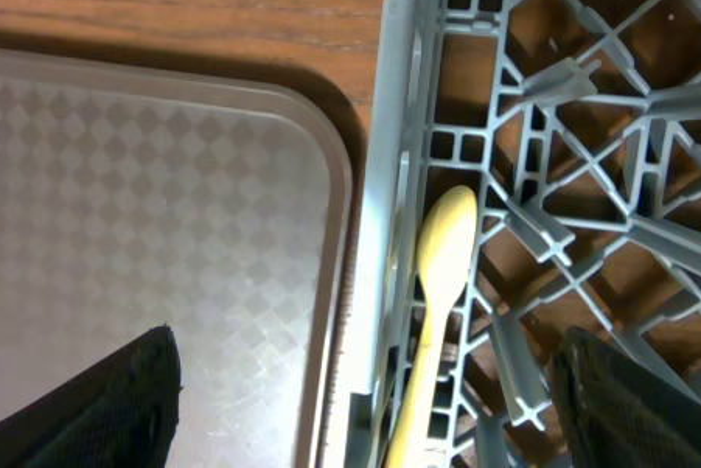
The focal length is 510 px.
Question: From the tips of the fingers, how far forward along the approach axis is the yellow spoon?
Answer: Depth-wise, along the approach, the yellow spoon lies in front of the fingers by 4.5 inches.

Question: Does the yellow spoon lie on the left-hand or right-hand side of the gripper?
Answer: In this image, the yellow spoon sits on the gripper's right.

